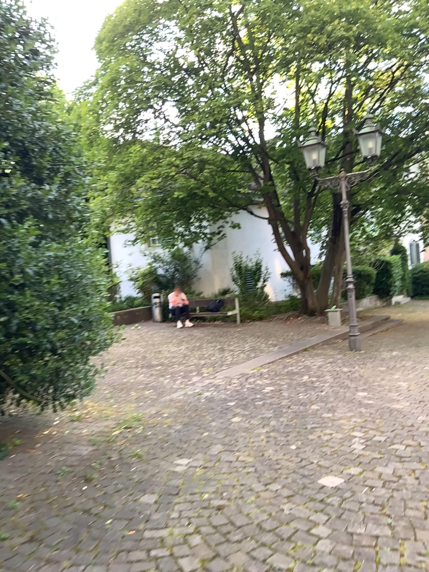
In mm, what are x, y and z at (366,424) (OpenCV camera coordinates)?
(1278, 1210, 4000)

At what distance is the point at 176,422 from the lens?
4430 mm

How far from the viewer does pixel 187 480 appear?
309cm

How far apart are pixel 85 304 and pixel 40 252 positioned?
23.4 inches

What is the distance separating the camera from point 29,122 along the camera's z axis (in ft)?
10.7

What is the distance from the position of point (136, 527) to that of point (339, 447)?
65.6 inches

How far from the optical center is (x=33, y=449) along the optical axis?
378 cm

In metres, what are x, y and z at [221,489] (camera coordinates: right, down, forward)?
(0.05, 1.28, 2.92)

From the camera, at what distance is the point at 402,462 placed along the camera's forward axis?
3.17 m

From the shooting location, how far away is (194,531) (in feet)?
7.99

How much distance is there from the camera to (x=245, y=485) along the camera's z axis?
297cm

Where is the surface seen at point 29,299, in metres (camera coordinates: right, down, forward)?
(-1.23, 0.13, 3.19)

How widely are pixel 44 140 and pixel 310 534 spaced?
297 cm

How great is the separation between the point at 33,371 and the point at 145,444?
1.08 metres

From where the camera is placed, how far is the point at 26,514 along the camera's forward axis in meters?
2.74

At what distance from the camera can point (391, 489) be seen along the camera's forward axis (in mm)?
2797
